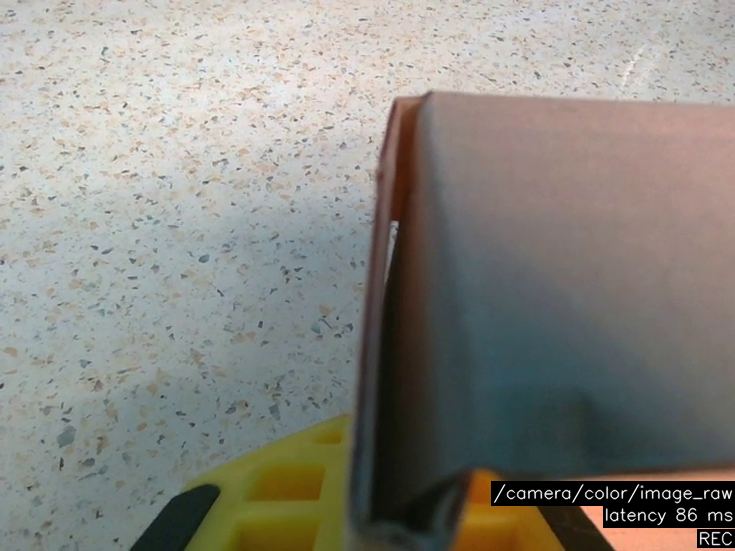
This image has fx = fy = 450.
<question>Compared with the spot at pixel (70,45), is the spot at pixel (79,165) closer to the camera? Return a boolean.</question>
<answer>True</answer>
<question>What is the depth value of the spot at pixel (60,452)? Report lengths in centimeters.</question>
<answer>11.5 cm</answer>
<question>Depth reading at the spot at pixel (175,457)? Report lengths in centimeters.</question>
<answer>11.7 cm</answer>
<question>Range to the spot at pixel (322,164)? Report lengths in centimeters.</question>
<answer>17.4 cm</answer>
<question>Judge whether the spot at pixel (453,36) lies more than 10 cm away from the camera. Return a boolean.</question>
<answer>True</answer>
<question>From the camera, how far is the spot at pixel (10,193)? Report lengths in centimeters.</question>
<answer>15.6 cm</answer>
